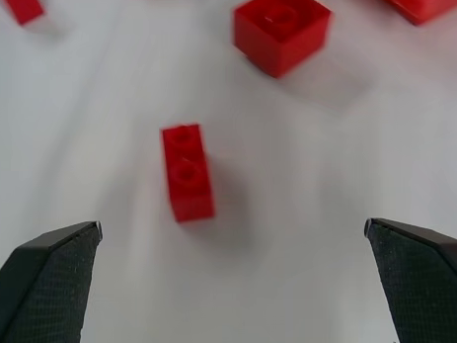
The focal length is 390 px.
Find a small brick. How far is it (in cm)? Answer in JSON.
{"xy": [188, 171], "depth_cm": 15.1}
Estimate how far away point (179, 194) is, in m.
0.15
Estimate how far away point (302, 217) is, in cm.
15.6
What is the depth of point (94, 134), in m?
0.18
